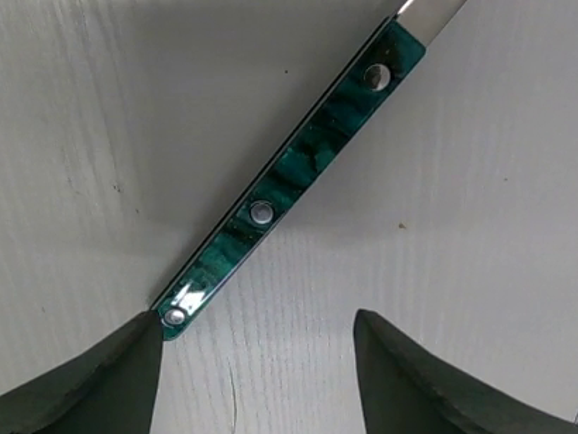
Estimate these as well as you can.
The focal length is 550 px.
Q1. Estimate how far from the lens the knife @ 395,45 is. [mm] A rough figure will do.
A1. About 130 mm from the camera.

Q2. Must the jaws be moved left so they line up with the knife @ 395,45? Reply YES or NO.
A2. NO

